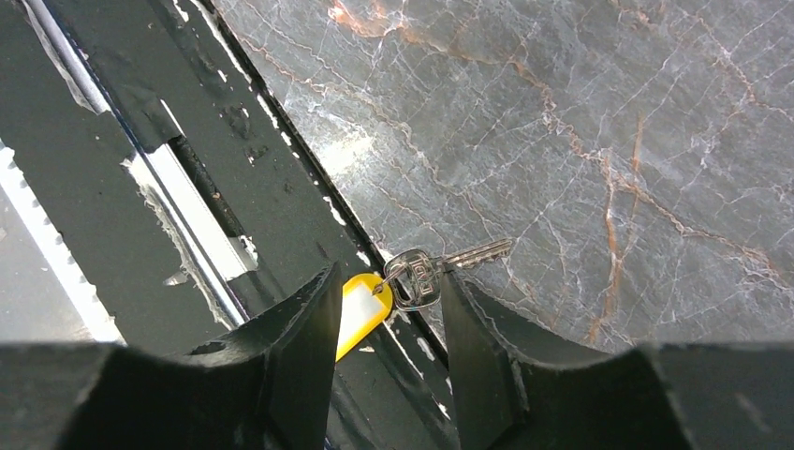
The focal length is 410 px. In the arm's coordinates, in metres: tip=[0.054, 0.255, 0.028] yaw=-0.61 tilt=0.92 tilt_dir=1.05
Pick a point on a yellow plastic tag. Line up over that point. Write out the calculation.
Yellow plastic tag: pixel (360, 307)
Going straight down, the gripper lands at: (397, 267)
Gap right in the image ≈ -0.015 m
Gap up in the image ≈ -0.017 m
Image right, in the arm's axes = (cos(yaw), sin(yaw)) = (cos(-0.61), sin(-0.61)) = (0.820, -0.573)
Image up, in the arm's axes = (-sin(yaw), cos(yaw)) = (0.573, 0.820)
Move = gap right · image right + gap up · image up = -0.015 · (0.820, -0.573) + (-0.017) · (0.573, 0.820) = (-0.022, -0.005) m
Goal = tip + move = (0.054, 0.255) + (-0.022, -0.005) = (0.032, 0.250) m
Length of the move = √((-0.022)² + (-0.005)²) = 0.023 m
Already lined up (within 0.02 m)? 0.023 ≥ 0.02, so no
